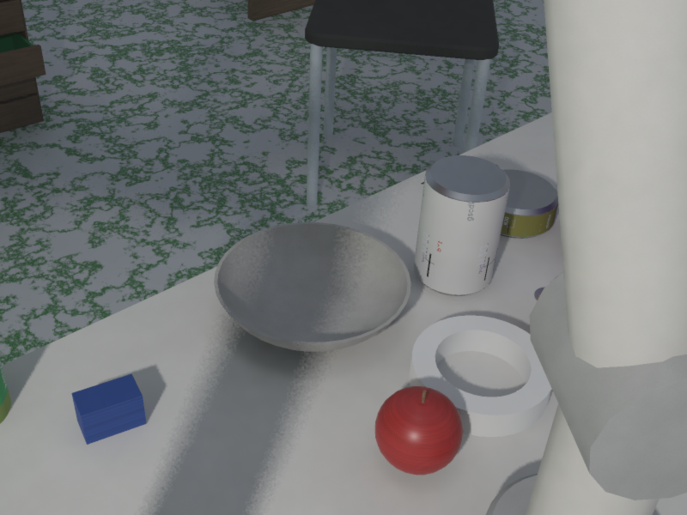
Measured from the camera, the can at 460,224 sits behind the block at 109,408 by 11.5 centimetres.
The surface at 333,208 is more remote from the camera than the surface at 531,394 by 149.2 centimetres.
From where the picture was taken, the bowl at 312,286 is about 75.6 centimetres away.
Comparing how far the surface at 123,425 and the surface at 10,2 are from the camera, the nearer is the surface at 123,425.
